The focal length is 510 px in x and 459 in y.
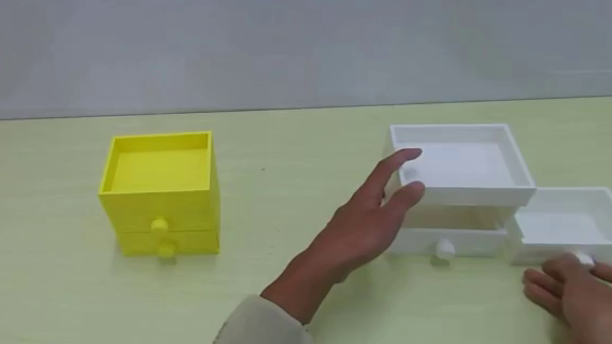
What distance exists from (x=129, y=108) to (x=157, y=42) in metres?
0.119

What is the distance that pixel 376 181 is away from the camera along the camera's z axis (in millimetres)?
505

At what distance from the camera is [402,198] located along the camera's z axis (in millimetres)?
485

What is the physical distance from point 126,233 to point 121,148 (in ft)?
0.335

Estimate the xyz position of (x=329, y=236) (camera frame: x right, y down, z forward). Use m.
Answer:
(0.019, 0.062, 0.457)

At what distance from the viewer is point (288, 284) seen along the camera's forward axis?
43.2 centimetres

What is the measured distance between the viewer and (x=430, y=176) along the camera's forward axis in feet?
1.679

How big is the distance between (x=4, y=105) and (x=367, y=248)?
23.71 inches

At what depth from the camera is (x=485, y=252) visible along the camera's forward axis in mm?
568

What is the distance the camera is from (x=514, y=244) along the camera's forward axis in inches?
22.36

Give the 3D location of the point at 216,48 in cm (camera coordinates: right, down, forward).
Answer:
(-11.1, -17.0, 63.4)

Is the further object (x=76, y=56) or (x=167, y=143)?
(x=76, y=56)

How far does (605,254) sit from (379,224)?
240 millimetres

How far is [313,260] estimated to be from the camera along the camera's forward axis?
1.454 ft

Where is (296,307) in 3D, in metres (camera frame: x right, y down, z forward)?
(-0.008, 0.125, 0.431)

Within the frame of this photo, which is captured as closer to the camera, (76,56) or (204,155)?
(204,155)

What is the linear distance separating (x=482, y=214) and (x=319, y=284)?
0.673 ft

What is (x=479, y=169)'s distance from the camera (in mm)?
526

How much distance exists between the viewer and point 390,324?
52.3 centimetres

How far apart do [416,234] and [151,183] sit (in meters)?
0.274
